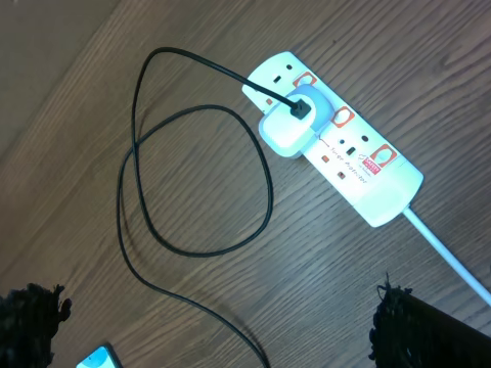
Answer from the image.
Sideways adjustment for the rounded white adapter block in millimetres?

right 63 millimetres

